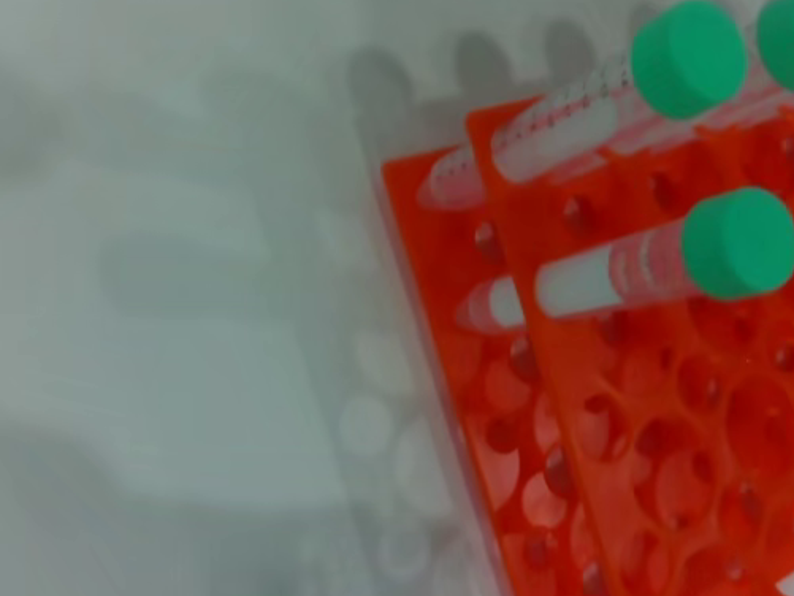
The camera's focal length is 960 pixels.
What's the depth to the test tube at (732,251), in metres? I'd say 0.184 metres.
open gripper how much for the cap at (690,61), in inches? Best guess: 0.9 inches.
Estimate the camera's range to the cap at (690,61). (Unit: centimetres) Roughly 18.4 centimetres.
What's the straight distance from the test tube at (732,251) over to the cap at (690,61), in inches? My estimate is 1.5 inches.
